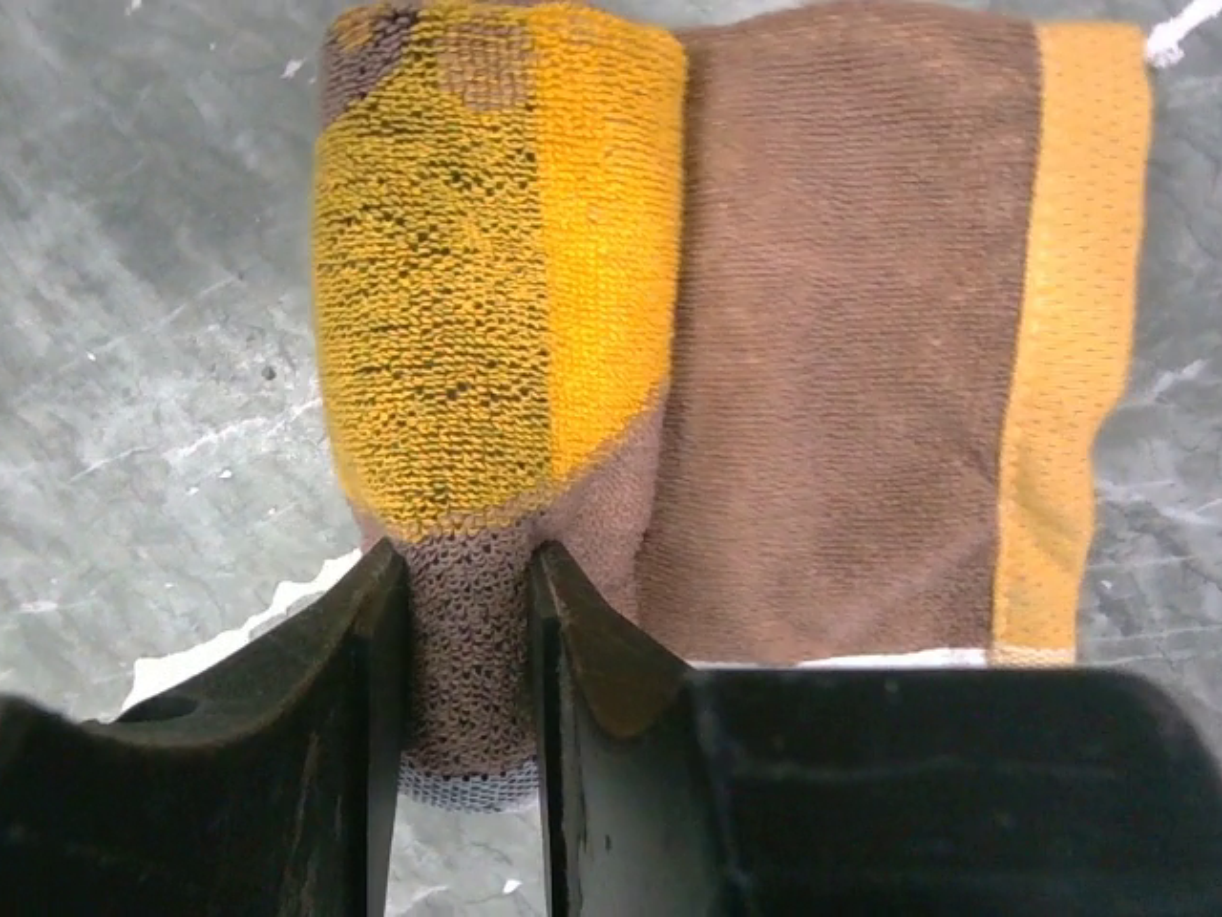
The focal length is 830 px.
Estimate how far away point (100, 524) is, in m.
0.197
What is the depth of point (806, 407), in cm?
15.1
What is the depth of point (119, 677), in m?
0.203
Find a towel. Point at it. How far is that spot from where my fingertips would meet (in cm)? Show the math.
Where the fingertips would meet: at (473, 559), depth ≈ 14.9 cm
Towel: at (724, 262), depth ≈ 15.0 cm
Ahead = object depth - fingertip depth = 15.0 - 14.9 = 0.1 cm
Right of the fingertips ≈ 4.5 cm
Down from the fingertips ≈ -5.3 cm
Distance = √(ahead² + right² + down²) = √(0.1² + 4.5² + (-5.3)²) = 7.0 cm
